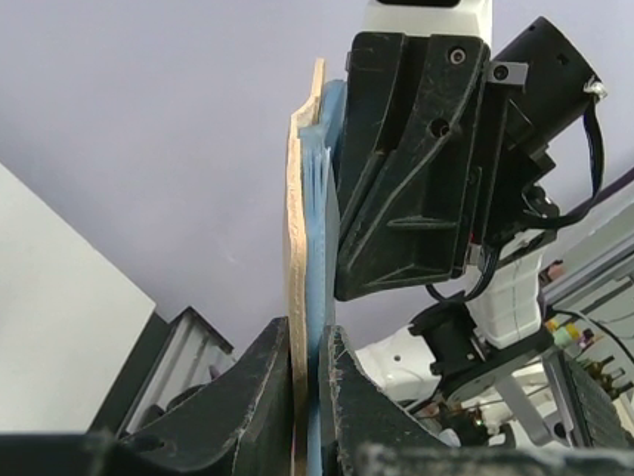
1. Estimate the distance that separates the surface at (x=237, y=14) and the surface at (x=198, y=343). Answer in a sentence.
It comes to 43.5 centimeters.
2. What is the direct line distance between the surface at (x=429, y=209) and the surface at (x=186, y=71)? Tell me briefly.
Best guess: 56.3 centimeters.
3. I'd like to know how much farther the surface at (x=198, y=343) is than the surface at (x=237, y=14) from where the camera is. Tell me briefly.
Estimated 11.1 centimeters.
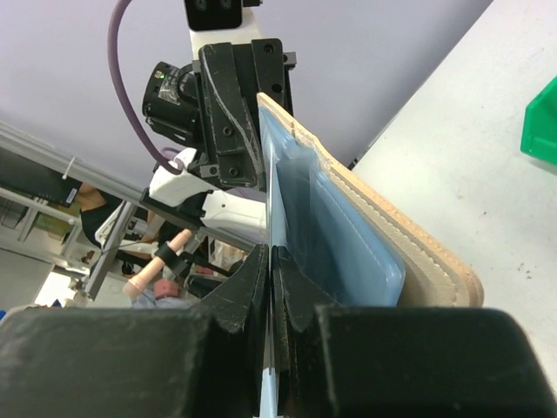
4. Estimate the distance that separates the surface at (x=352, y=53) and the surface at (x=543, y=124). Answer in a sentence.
It comes to 38.8 centimeters.
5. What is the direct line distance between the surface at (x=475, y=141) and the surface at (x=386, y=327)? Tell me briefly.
Best guess: 64.0 centimeters.
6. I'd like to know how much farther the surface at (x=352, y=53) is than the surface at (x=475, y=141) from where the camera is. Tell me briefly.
Estimated 13.5 centimeters.
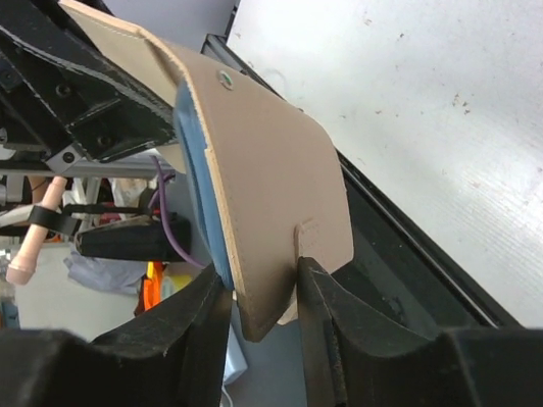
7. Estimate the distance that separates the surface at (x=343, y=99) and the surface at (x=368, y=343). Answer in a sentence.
It comes to 44.8 centimeters.
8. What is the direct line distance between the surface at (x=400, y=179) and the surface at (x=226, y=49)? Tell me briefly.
Best guess: 42.7 centimeters.
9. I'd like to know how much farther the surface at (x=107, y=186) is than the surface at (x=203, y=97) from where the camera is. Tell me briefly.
Estimated 119.5 centimeters.
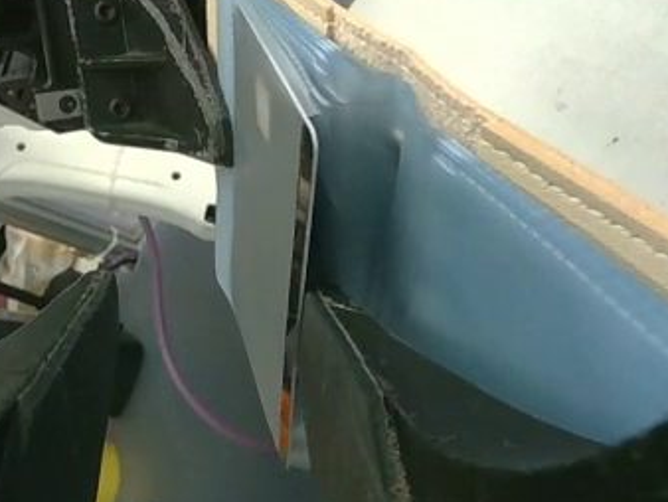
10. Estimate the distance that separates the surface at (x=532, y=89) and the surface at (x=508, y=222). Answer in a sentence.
It comes to 52.9 centimeters.
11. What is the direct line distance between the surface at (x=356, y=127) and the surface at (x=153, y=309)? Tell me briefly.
Best guess: 75.7 centimeters.
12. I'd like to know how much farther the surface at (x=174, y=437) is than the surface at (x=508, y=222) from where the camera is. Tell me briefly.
Estimated 66.1 centimeters.
